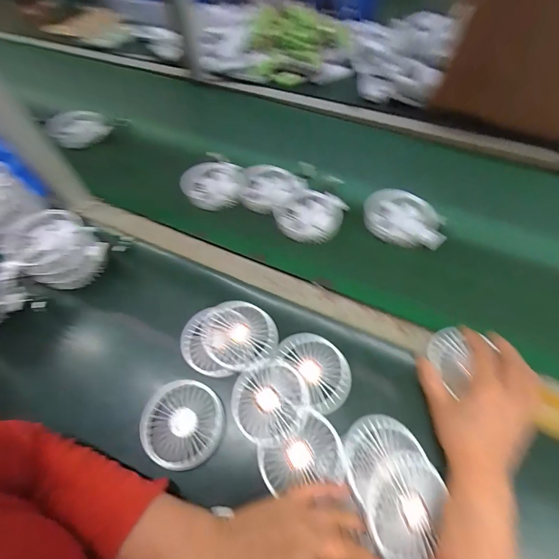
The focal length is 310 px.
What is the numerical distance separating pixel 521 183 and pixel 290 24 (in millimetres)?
621

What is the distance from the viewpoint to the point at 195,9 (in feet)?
4.22

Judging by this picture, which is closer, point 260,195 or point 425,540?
point 425,540

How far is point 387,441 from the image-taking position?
0.33m

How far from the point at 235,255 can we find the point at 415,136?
0.45 m

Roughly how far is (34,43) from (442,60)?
106.4 cm

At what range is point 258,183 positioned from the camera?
540mm

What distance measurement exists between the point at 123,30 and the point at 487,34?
90.2 cm

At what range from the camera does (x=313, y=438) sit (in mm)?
327

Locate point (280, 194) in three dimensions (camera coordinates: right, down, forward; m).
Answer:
(0.002, -0.145, 0.522)

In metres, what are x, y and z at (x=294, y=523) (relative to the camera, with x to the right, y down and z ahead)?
(0.013, 0.216, 0.274)

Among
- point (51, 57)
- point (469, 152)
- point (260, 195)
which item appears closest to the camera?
point (260, 195)

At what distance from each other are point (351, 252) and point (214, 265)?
0.693ft

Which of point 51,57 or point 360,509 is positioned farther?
point 51,57

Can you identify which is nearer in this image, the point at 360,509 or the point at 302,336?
the point at 360,509

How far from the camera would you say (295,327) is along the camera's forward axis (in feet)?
1.33

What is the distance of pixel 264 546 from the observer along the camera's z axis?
0.858 ft

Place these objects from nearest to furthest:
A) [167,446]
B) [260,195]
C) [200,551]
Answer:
[200,551] → [167,446] → [260,195]

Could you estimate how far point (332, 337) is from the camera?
39.1 cm

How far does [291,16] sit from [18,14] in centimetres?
73.2

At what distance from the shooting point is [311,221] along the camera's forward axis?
0.50 m

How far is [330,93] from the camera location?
764 millimetres

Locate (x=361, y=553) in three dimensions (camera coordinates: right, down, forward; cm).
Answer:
(7.3, 24.4, 27.5)
